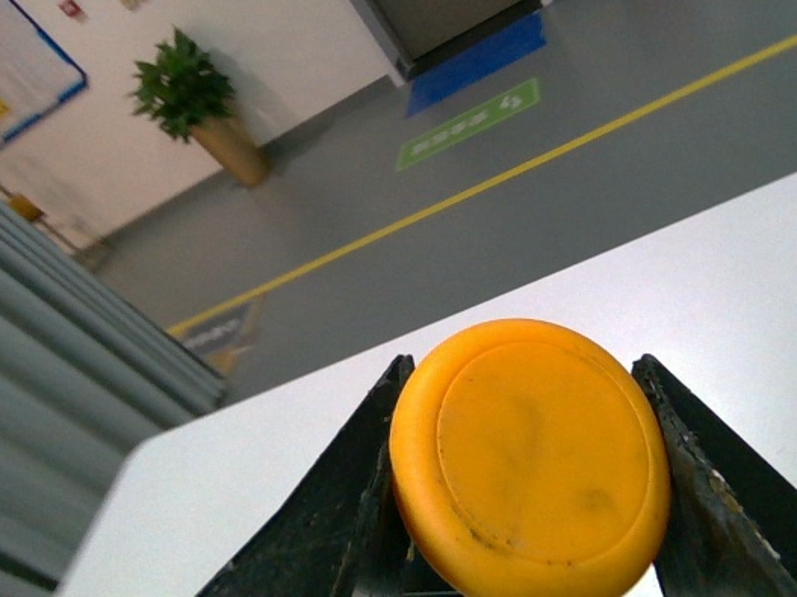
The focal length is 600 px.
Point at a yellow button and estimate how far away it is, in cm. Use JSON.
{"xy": [530, 457], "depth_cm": 7.6}
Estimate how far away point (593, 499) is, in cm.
7.4
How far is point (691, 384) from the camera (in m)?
0.419
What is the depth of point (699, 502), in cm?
7.2
